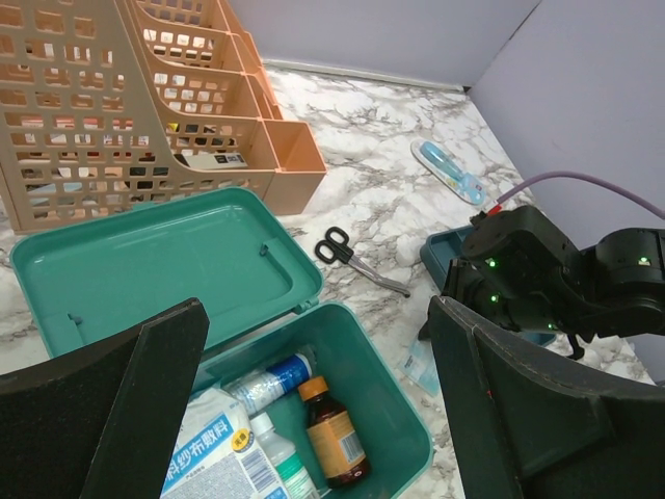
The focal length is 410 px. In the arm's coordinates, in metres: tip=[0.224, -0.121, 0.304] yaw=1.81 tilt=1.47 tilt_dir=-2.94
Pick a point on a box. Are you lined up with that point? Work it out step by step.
Box: pixel (98, 276)
Going straight down, the gripper lands at: (212, 423)
Gap right in the picture ≈ -0.110 m
Gap up in the picture ≈ 0.104 m
Picture right, in the arm's axes = (cos(yaw), sin(yaw)) = (cos(1.81), sin(1.81)) = (-0.237, 0.972)
Picture up, in the arm's axes = (-sin(yaw), cos(yaw)) = (-0.972, -0.237)
Move = gap right · picture right + gap up · picture up = -0.110 · (-0.237, 0.972) + 0.104 · (-0.972, -0.237) = (-0.075, -0.132) m
New position = tip + move = (0.224, -0.121) + (-0.075, -0.132) = (0.149, -0.253) m
Distance to move = √((-0.075)² + (-0.132)²) = 0.152 m
Lined up (within 0.02 m)? 0.152 ≥ 0.02, so no
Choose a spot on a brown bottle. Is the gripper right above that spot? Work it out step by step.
Brown bottle: pixel (345, 463)
Going straight down, the gripper lands at: (212, 423)
Gap right in the picture ≈ 0.128 m
Gap up in the picture ≈ -0.020 m
Picture right, in the arm's axes = (cos(yaw), sin(yaw)) = (cos(1.81), sin(1.81)) = (-0.237, 0.972)
Picture up, in the arm's axes = (-sin(yaw), cos(yaw)) = (-0.972, -0.237)
Move = gap right · picture right + gap up · picture up = 0.128 · (-0.237, 0.972) + (-0.020) · (-0.972, -0.237) = (-0.011, 0.129) m
New position = tip + move = (0.224, -0.121) + (-0.011, 0.129) = (0.213, 0.008) m
Distance to move = √((-0.011)² + 0.129²) = 0.129 m
Lined up (within 0.02 m)? 0.129 ≥ 0.02, so no
